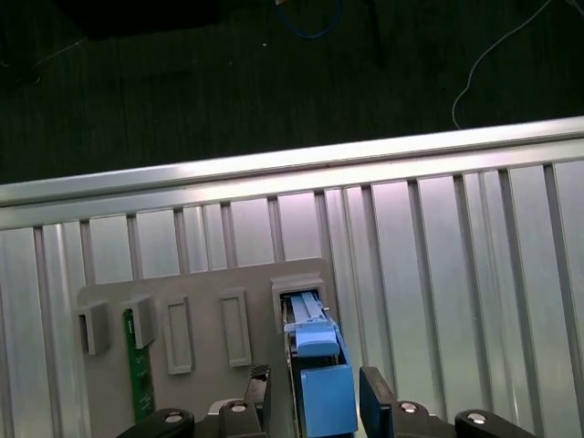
Say how far the disk at x=310, y=338 is from the holder at x=210, y=301. [centimeters] A rough figure will do.
around 16 cm
What's the depth of the disk at x=310, y=338 in this frame in centimeters? A rough figure will do.
around 15 cm
distance camera the spot at pixel x=285, y=282
[centimeters] A rough figure will do.
around 28 cm
Need depth of the holder at x=210, y=301 from the camera. [centimeters] A rough figure will do.
around 29 cm
How far off is the spot at pixel x=283, y=245 from whoever took this picture in centimeters? A rough figure will do.
around 30 cm
depth of the spot at pixel x=560, y=198
[centimeters] A rough figure will do.
around 31 cm
Need to know if the spot at pixel x=222, y=421 is further from the camera than the spot at pixel x=250, y=262.
no
How far does the spot at pixel x=283, y=245 sit from the spot at pixel x=204, y=182 in centimeters? A rough figure will do.
around 8 cm
